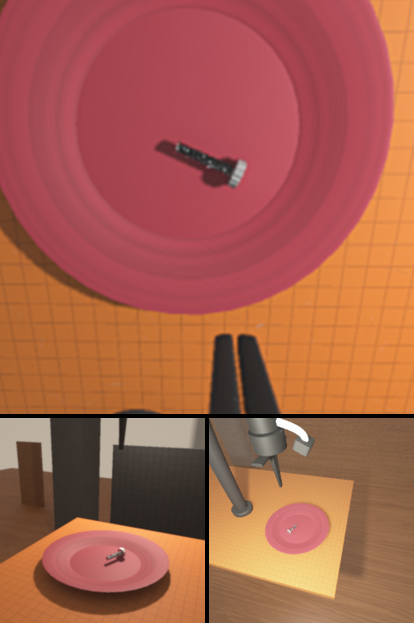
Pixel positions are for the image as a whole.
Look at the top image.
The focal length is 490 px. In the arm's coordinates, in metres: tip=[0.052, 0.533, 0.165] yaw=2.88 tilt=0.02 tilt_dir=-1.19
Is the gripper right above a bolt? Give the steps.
Bolt: pixel (214, 163)
Spot straight below the gripper: (216, 162)
Offset right in the image ~ -0.001 m
Offset up in the image ~ -0.001 m
Image right, in the arm's axes = (cos(yaw), sin(yaw)) = (cos(2.88), sin(2.88)) = (-0.966, 0.259)
Image up, in the arm's axes = (-sin(yaw), cos(yaw)) = (-0.259, -0.966)
Move = offset right * image right + offset up * image up = -0.001 * (-0.966, 0.259) + (-0.001) * (-0.259, -0.966) = (0.001, 0.001) m
New position = tip + move = (0.052, 0.533) + (0.001, 0.001) = (0.053, 0.534) m
Distance to move = sqrt(0.001**2 + 0.001**2) = 0.001 m
Lined up (within 0.02 m)? 0.001 < 0.02, so yes
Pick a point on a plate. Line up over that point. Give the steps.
Plate: pixel (205, 86)
Spot straight below the gripper: (216, 162)
Offset right in the image ~ -0.008 m
Offset up in the image ~ 0.044 m
Image right, in the arm's axes = (cos(yaw), sin(yaw)) = (cos(2.88), sin(2.88)) = (-0.966, 0.259)
Image up, in the arm's axes = (-sin(yaw), cos(yaw)) = (-0.259, -0.966)
Move = offset right * image right + offset up * image up = -0.008 * (-0.966, 0.259) + 0.044 * (-0.259, -0.966) = (-0.004, -0.045) m
New position = tip + move = (0.052, 0.533) + (-0.004, -0.045) = (0.048, 0.488) m
Distance to move = sqrt((-0.004)**2 + (-0.045)**2) = 0.045 m
Lined up already (within 0.02 m)? 0.045 >= 0.02, so no
